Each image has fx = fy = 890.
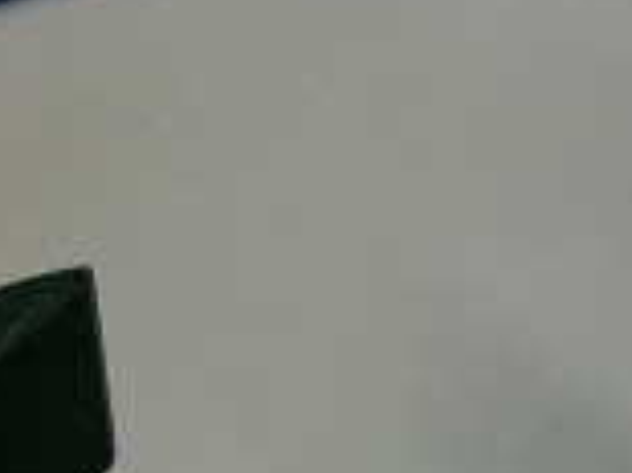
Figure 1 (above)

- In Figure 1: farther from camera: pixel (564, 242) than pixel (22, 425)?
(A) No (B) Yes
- (B)
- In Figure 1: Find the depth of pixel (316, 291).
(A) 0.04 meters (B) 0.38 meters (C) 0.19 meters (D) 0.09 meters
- (C)
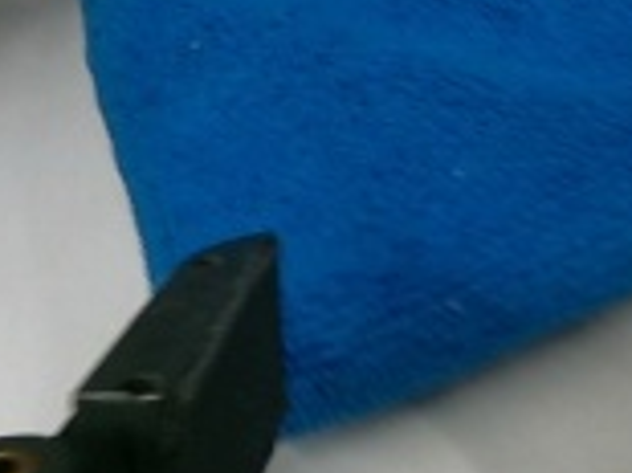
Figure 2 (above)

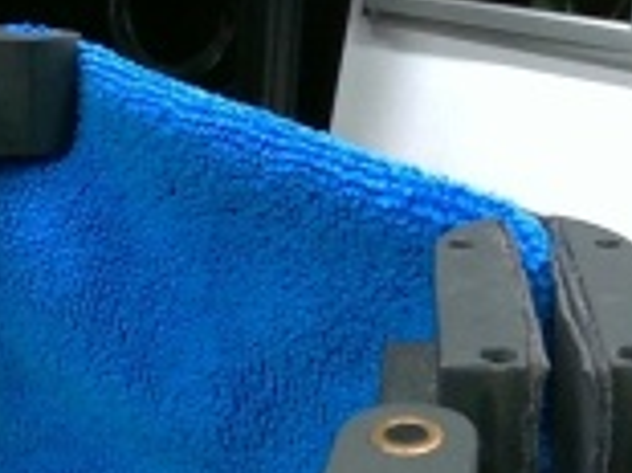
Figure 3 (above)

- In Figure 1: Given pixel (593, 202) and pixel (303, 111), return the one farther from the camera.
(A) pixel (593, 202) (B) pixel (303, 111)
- (B)
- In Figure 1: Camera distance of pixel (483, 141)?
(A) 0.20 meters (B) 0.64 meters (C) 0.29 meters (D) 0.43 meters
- (A)
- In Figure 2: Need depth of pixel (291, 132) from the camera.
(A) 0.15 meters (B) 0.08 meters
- (A)
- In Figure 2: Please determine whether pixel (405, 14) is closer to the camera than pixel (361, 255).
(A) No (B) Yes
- (A)
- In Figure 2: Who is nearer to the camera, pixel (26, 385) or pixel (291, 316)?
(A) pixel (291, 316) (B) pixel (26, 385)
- (A)
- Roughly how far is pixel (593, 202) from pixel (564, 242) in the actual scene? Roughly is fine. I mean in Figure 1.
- 0.01 meters
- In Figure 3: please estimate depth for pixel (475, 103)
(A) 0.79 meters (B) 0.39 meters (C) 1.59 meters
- (C)
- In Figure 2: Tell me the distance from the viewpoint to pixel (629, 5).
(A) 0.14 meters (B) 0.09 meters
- (A)
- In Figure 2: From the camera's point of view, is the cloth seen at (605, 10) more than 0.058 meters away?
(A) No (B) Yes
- (B)
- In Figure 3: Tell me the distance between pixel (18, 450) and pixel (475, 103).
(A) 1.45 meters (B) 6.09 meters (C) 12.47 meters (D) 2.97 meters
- (A)
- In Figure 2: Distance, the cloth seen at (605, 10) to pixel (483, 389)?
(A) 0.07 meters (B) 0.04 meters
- (A)
